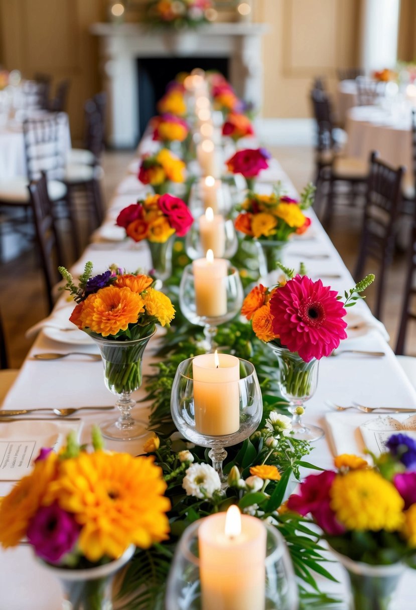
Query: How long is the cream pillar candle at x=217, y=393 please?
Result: 0.4 feet
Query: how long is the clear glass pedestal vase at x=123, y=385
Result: 0.6 feet
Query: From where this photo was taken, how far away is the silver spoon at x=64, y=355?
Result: 7.4 feet
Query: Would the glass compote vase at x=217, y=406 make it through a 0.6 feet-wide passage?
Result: yes
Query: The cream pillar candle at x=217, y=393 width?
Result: 0.2 feet
